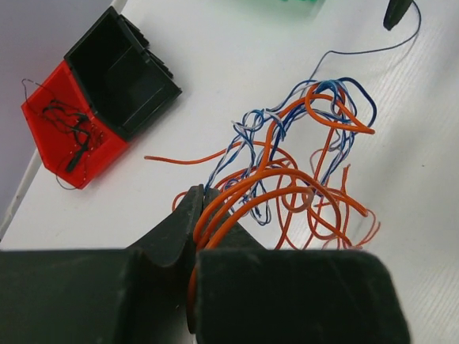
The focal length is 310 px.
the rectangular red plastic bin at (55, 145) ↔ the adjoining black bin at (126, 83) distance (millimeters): 159
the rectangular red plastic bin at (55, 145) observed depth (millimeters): 515
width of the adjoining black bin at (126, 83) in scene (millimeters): 123
